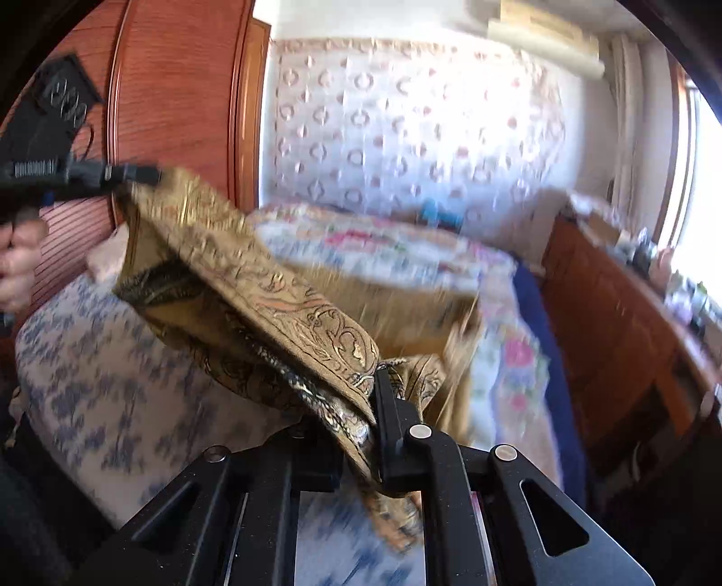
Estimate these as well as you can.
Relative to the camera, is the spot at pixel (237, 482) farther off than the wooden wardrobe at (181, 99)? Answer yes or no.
no
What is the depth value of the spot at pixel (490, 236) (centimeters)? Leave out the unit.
189.4
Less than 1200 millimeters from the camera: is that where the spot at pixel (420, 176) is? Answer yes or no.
no
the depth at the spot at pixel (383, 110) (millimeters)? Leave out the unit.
1659
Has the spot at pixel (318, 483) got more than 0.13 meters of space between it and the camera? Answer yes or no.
no
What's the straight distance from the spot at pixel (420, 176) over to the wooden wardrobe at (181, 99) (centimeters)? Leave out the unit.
165.1
